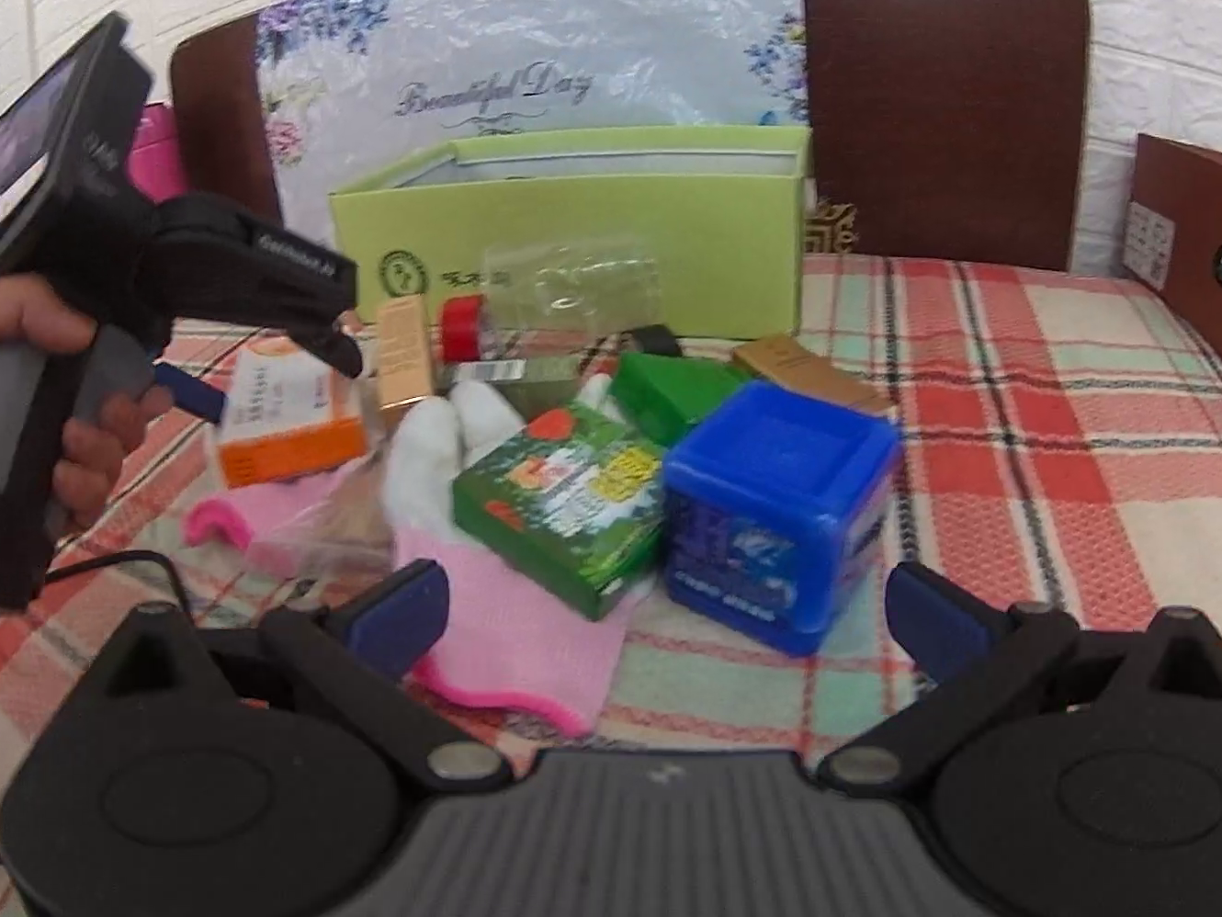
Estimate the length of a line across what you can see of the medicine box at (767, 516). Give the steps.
Real size: about 7.2 cm
Edge pixels: (732, 627), (806, 396)
Apparent size = sqrt((806 - 732)^2 + (627 - 396)^2) = 243 px
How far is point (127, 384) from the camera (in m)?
0.17
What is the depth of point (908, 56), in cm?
40.9
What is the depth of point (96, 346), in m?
0.16
